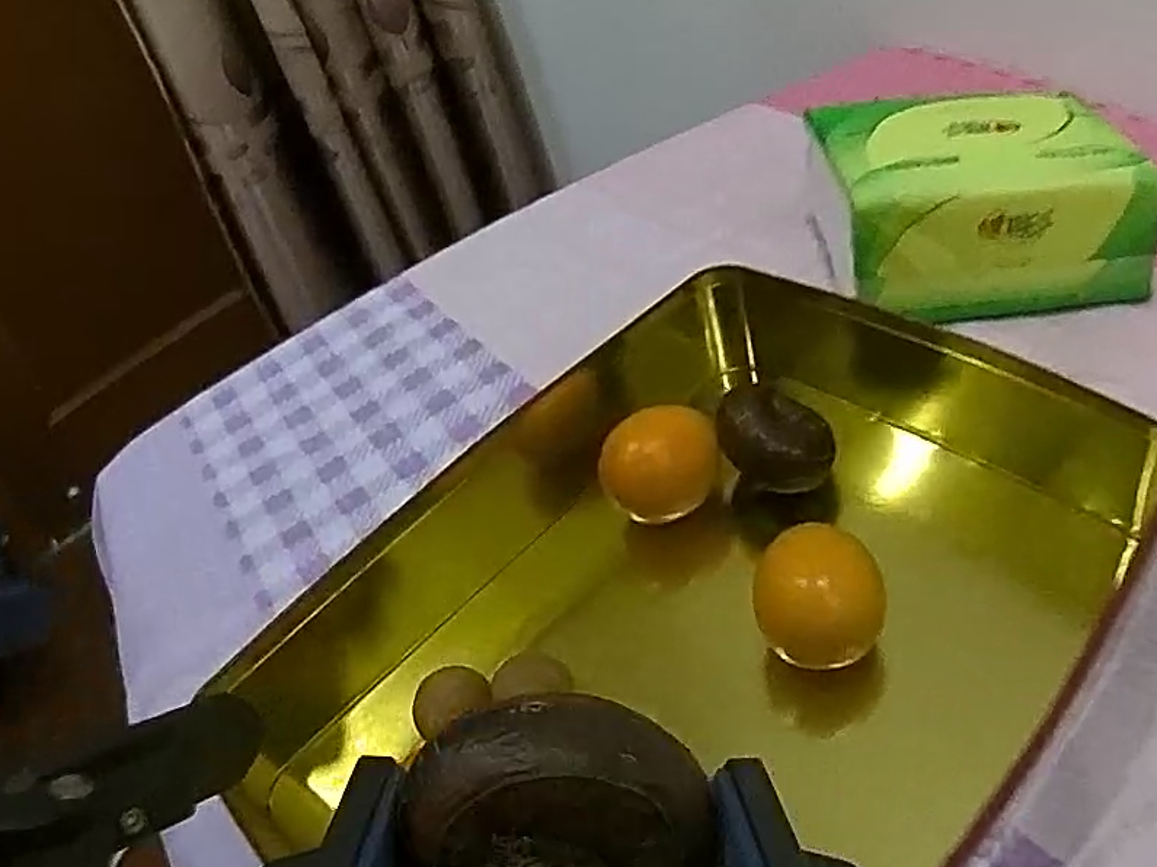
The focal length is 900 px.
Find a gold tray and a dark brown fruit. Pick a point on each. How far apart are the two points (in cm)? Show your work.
Gold tray: pixel (1047, 730), depth: about 16.1 cm
Dark brown fruit: pixel (559, 854), depth: about 10.4 cm
Difference across the image: about 9.9 cm
Depth difference = 16.1 - 10.4 = 5.7 cm
Total distance = sqrt(difference across the image^2 + depth difference^2) = sqrt(9.9^2 + 5.7^2) = 11.4 cm
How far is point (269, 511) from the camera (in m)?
0.357
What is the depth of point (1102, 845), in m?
0.182
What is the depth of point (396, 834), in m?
0.109
